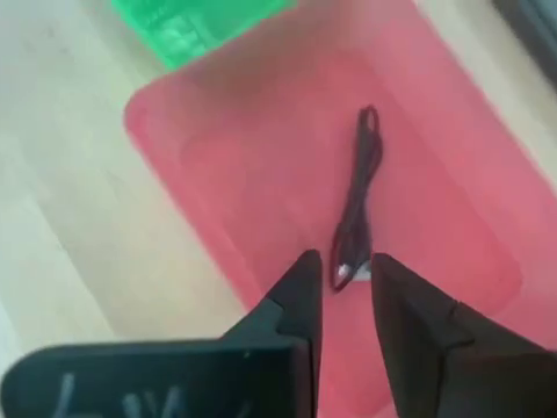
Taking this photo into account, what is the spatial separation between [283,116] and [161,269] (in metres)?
0.14

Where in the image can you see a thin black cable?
(357, 197)

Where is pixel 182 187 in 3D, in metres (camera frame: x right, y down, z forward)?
(-0.065, -0.015, 0.269)

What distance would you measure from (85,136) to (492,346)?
0.925 feet

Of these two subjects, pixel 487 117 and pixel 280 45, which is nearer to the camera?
pixel 487 117

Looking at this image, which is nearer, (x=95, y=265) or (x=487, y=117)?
(x=487, y=117)

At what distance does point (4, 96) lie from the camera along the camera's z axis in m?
0.27

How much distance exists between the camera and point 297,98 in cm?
27.7

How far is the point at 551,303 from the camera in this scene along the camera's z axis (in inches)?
8.97

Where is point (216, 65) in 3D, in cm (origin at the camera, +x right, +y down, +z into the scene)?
(-3.7, -8.7, 23.3)

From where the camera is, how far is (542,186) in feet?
0.72

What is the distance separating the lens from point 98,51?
0.28m

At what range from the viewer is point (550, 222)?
0.23 meters

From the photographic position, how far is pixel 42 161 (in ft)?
0.88

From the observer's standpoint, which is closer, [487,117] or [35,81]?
[487,117]

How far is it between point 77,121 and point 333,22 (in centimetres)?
19.1

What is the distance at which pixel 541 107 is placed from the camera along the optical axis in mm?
287

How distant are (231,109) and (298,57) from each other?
6.2cm
